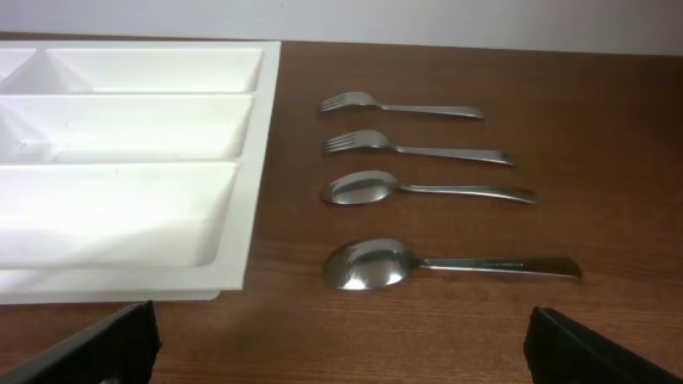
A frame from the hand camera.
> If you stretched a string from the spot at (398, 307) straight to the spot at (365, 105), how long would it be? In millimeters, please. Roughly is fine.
249
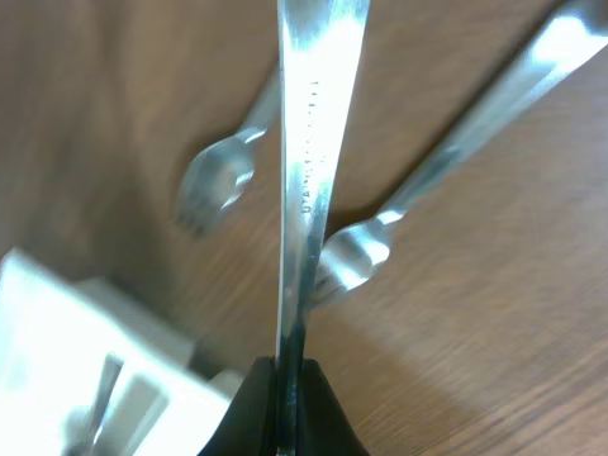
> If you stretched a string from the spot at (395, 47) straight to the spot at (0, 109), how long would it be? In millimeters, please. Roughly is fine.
229
